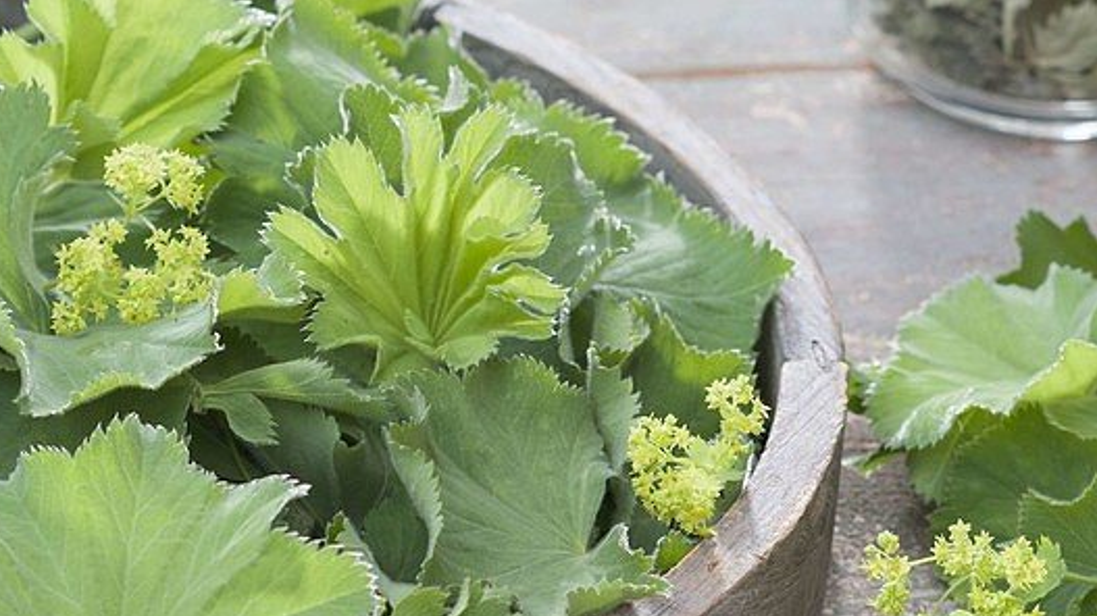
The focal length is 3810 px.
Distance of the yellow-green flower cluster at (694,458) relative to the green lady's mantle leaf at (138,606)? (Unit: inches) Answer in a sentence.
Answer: My estimate is 5.7 inches.
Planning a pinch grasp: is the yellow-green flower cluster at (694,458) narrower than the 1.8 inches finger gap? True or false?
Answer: True
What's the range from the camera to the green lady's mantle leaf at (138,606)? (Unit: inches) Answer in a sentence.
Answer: It's 32.9 inches away.
